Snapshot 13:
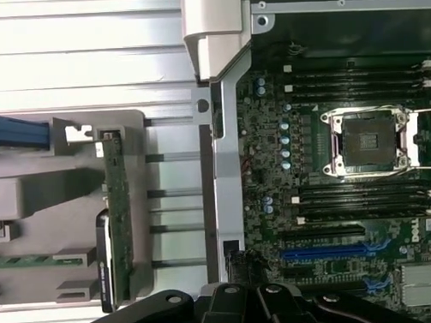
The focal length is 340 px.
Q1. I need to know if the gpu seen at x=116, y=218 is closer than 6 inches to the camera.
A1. no

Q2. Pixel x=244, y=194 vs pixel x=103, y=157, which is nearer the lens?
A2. pixel x=103, y=157

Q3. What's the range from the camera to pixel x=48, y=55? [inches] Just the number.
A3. 15.0

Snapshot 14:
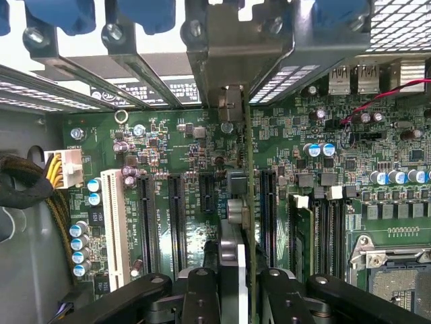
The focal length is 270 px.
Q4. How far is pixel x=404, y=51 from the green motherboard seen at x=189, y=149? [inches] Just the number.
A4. 5.3

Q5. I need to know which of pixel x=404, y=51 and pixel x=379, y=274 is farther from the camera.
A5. pixel x=379, y=274

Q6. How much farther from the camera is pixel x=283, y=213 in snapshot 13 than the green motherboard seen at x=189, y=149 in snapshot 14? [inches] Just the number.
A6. 7.2

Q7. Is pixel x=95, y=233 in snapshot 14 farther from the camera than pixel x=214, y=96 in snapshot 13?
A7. no

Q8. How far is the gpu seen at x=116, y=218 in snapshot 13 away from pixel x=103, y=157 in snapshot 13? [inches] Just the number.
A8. 2.3

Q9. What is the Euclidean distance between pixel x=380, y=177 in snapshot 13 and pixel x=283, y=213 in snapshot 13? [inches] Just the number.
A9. 4.4

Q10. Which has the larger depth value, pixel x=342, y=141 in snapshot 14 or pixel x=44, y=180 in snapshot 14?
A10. pixel x=342, y=141 in snapshot 14

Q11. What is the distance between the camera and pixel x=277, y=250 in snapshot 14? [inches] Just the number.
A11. 7.1

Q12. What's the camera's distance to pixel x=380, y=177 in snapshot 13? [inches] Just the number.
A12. 14.1

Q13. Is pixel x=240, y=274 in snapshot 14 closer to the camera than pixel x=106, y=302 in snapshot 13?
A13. yes

